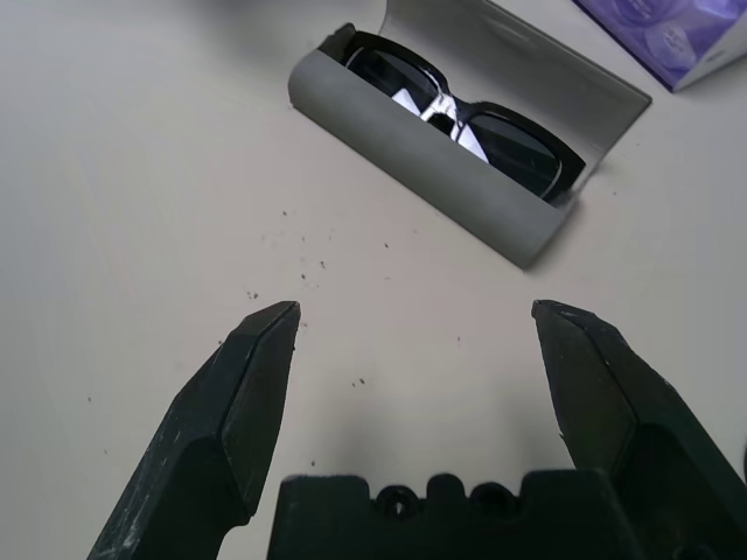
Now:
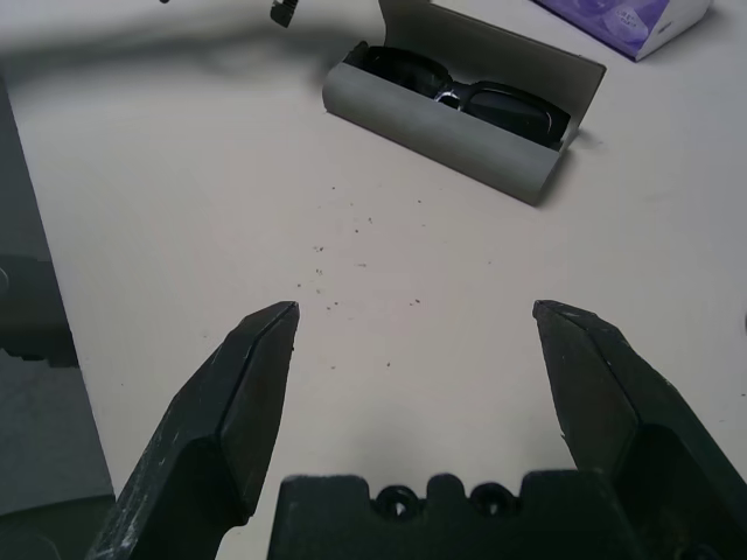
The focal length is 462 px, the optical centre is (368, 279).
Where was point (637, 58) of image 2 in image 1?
[675, 89]
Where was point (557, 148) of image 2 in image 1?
[561, 206]
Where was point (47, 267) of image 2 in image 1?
out of view
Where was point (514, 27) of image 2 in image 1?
[537, 25]
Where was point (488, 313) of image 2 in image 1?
[445, 409]
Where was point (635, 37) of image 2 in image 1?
[678, 64]
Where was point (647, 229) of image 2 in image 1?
[650, 316]
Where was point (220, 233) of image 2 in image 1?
[130, 262]
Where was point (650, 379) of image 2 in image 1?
on the gripper
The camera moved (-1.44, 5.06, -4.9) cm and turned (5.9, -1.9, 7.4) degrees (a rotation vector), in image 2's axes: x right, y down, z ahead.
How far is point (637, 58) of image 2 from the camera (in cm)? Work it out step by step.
Match in image 1: (675, 89)
Lens distortion: small
Corrected for the turn = (675, 89) rotated by (-5.9, 1.9, -7.4) degrees = (661, 101)
Shift in y = 101 - 58 = 43 px
Pixels from centre = 101 - 279 = -178 px
Depth = (focal length * move down - pixels from centre * move ahead) / shift = (462 * 5.06 - (-178) * (-4.9)) / 43 = (2337.72 - 872.2) / 43 = 1465.52 / 43 = 34.1 cm
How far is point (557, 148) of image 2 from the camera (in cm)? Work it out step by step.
Match in image 1: (561, 206)
Lens distortion: small
Corrected for the turn = (561, 206) rotated by (-5.9, 1.9, -7.4) degrees = (568, 228)
Shift in y = 228 - 148 = 80 px
Pixels from centre = 228 - 279 = -51 px
Depth = (focal length * move down - pixels from centre * move ahead) / shift = (462 * 5.06 - (-51) * (-4.9)) / 80 = (2337.72 - 249.9) / 80 = 2087.82 / 80 = 26.1 cm
